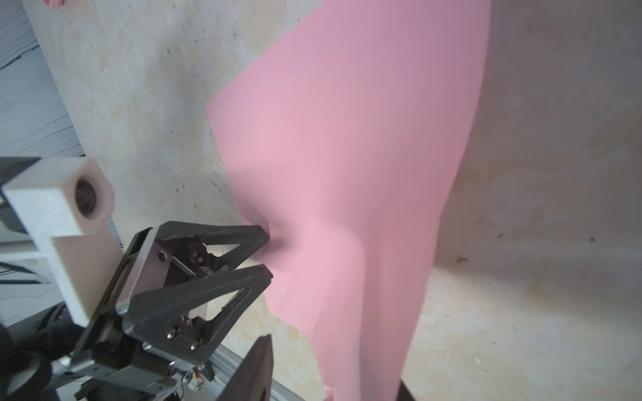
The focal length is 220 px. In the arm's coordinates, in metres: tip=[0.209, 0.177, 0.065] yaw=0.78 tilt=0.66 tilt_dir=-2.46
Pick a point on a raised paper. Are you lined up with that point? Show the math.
Raised paper: at (346, 139)
Where the gripper would land if lowered straight down: (374, 273)
Gap right in the image ≈ -0.022 m
Gap up in the image ≈ 0.071 m
Image right, in the arm's axes = (cos(yaw), sin(yaw)) = (cos(0.78), sin(0.78)) = (0.711, 0.703)
Image up, in the arm's axes = (-sin(yaw), cos(yaw)) = (-0.703, 0.711)
Move = gap right * image right + gap up * image up = -0.022 * (0.711, 0.703) + 0.071 * (-0.703, 0.711) = (-0.066, 0.035) m
Target = tip + move = (0.209, 0.177) + (-0.066, 0.035) = (0.143, 0.212) m
Distance to move = sqrt((-0.066)^2 + 0.035^2) = 0.075 m
Lined up (within 0.02 m)? 0.075 >= 0.02, so no
